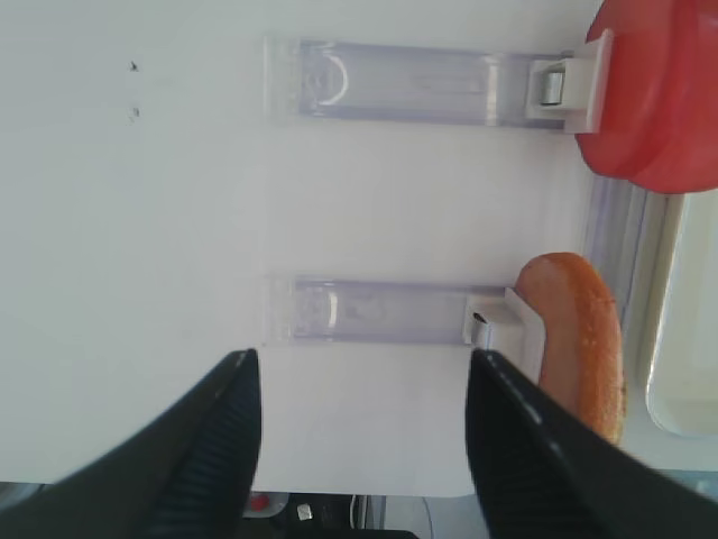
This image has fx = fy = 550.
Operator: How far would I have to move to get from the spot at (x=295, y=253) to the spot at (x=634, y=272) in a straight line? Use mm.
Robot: Around 177 mm
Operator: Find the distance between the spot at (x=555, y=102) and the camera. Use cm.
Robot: Around 23.8 cm
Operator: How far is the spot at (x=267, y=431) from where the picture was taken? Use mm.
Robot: Around 304 mm
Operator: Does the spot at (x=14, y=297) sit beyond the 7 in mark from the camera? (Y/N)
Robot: Y
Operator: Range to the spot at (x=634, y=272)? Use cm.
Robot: Around 28.9 cm
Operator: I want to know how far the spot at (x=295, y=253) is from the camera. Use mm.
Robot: Around 281 mm
